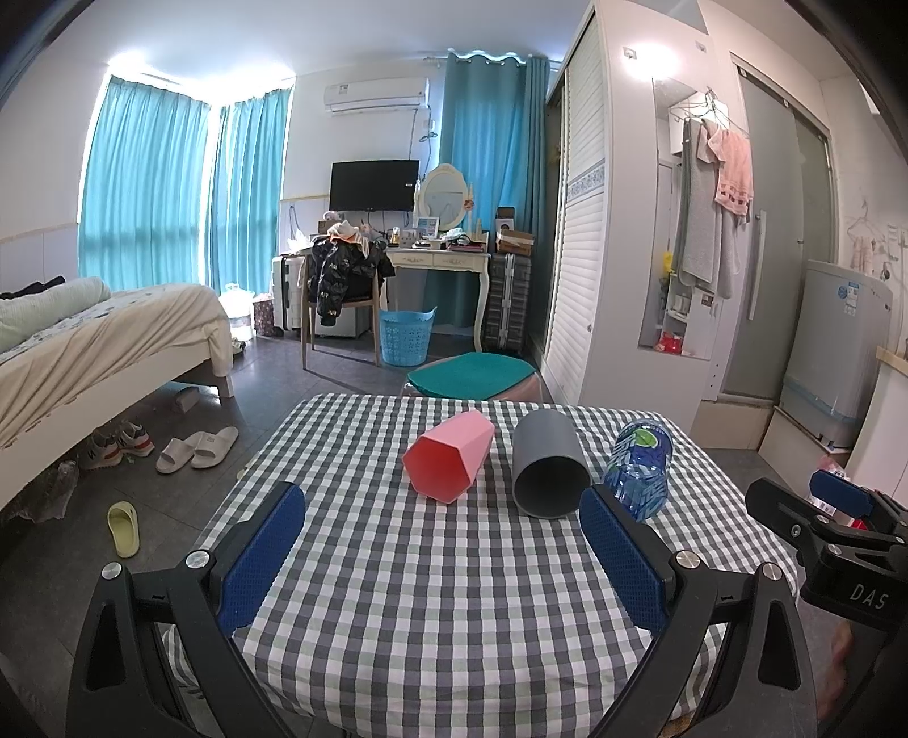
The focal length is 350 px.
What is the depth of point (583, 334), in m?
1.371
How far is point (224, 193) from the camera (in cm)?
270.3
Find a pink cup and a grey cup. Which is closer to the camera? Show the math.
Pink cup: pixel (449, 457), depth ≈ 30.2 cm
Grey cup: pixel (548, 473), depth ≈ 34.5 cm
Compare the depths: 30.2 < 34.5
Answer: pink cup
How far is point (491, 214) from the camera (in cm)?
251.0
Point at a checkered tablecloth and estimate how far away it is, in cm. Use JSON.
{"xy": [432, 613], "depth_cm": 20.5}
